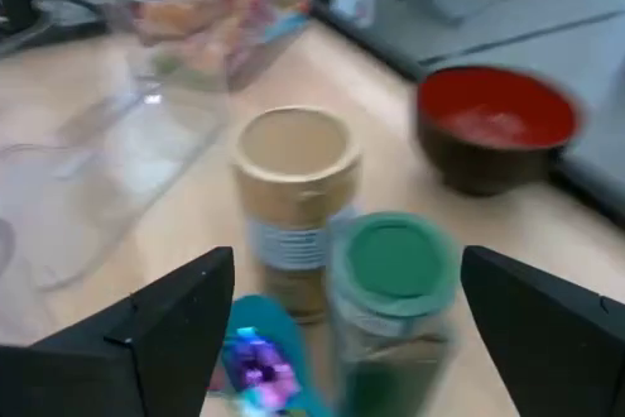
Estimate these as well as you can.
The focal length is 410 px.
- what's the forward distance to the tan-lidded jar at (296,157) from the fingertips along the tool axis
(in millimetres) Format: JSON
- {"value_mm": 91}
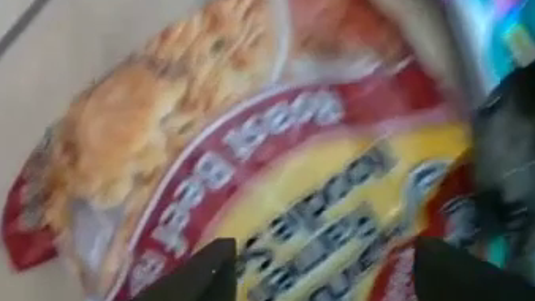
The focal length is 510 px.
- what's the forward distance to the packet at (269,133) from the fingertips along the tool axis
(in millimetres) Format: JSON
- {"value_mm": 35}
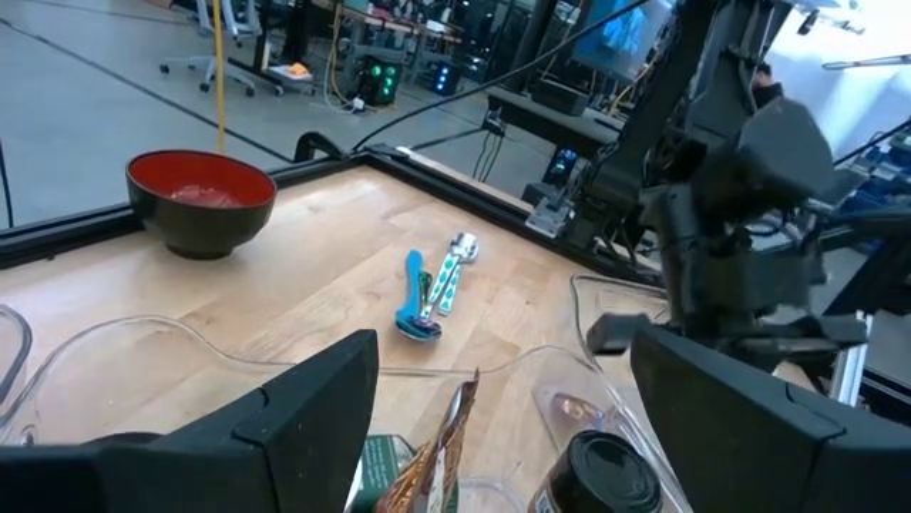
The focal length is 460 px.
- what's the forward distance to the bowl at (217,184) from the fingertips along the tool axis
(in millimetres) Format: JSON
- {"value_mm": 331}
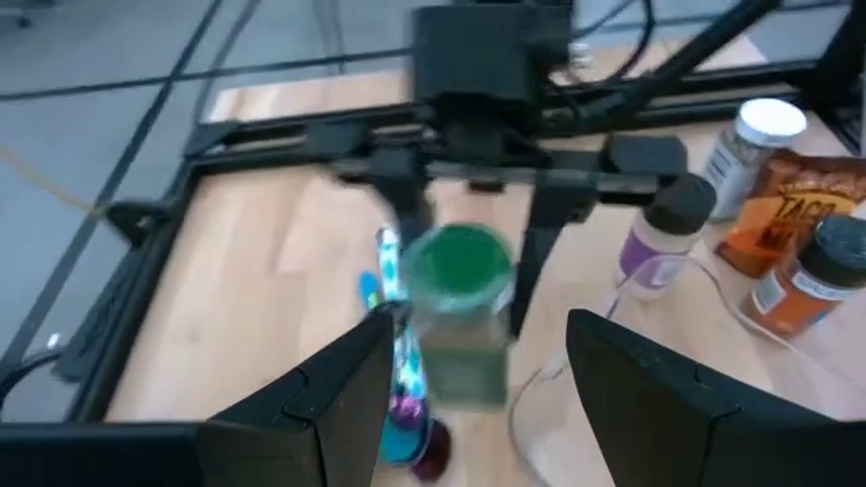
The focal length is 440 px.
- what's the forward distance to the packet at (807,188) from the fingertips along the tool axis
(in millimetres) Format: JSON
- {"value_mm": 207}
